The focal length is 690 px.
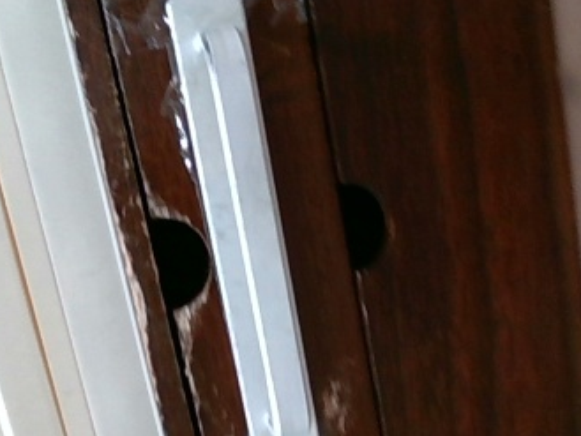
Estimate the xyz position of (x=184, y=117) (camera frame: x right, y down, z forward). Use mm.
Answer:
(-42, -40, 276)

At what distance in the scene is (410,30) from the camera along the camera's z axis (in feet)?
0.989

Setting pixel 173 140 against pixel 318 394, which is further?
pixel 318 394

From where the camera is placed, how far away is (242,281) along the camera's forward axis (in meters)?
0.282

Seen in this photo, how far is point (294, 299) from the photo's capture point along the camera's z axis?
0.938 feet

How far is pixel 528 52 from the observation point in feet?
1.038

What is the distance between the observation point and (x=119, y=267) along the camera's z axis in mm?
287

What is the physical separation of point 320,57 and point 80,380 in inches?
6.73

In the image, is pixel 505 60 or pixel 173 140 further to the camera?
pixel 505 60

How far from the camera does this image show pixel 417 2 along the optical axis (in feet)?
0.987

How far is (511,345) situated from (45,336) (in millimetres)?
217

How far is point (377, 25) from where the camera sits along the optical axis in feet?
0.974

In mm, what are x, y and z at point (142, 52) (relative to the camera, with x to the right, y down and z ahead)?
(-58, -65, 271)

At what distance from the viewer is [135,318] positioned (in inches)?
11.41

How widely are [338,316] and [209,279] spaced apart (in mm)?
61

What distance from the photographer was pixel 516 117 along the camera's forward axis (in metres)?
0.319

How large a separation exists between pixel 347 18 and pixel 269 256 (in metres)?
0.106

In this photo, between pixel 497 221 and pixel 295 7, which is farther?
pixel 497 221

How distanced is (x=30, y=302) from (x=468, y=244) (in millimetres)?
197

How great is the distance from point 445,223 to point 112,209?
149 mm

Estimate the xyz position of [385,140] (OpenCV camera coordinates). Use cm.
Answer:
(4.2, -3.4, 30.4)
